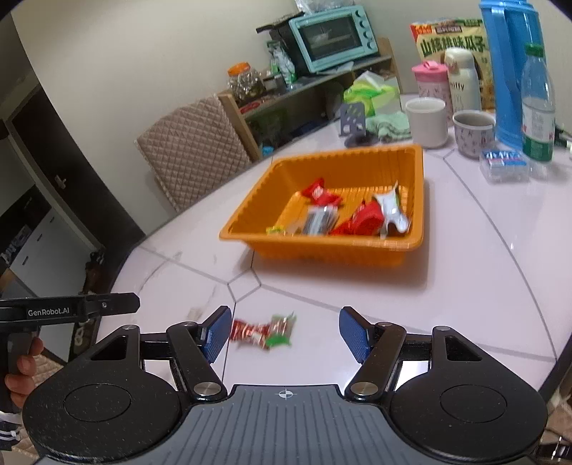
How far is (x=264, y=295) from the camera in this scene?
36.3 cm

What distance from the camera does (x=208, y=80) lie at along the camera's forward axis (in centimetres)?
115.7

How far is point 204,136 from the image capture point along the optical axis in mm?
1104

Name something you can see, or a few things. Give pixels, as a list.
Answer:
- orange tray (322, 246)

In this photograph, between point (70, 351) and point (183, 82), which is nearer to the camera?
point (183, 82)

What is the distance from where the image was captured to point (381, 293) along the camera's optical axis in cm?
29.6

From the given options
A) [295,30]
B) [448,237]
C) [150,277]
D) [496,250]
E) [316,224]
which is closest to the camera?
[496,250]

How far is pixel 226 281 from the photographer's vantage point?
0.413 metres

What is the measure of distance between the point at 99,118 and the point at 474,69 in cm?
152.7

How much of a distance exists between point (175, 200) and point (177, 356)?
1243 millimetres

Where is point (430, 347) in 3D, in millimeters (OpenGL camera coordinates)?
(48, -34, -75)

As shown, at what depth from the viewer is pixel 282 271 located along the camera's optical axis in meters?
0.382

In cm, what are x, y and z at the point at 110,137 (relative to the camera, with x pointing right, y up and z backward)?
(-91.6, 57.4, -109.2)

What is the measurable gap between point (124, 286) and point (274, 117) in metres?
1.230

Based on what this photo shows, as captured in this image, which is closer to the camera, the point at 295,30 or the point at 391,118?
the point at 391,118

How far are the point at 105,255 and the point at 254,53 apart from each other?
8.760 ft

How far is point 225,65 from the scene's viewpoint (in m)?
1.143

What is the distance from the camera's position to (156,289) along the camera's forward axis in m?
0.473
